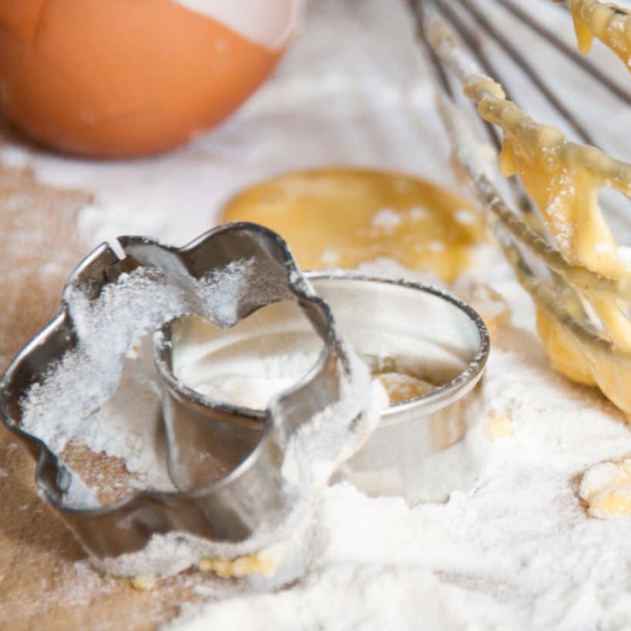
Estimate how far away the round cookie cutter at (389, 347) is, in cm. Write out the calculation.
Edge pixels: (153, 355), (489, 355)
Physical size across the view ≈ 3.7 cm
Size in the image = 489 − 153 = 336 px
Focal length ≈ 2930 px
Distance from the camera = focal length × physical size / size in the image = 2930 × 3.7 / 336 = 32.3 cm
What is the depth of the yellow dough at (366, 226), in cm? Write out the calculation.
Edge pixels: (223, 207), (480, 233)
Physical size across the view ≈ 3.3 cm
Size in the image = √((480 − 223)² + (233 − 207)²) = 258 px
Distance from the camera = focal length × physical size / size in the image = 2930 × 3.3 / 258 = 37.5 cm
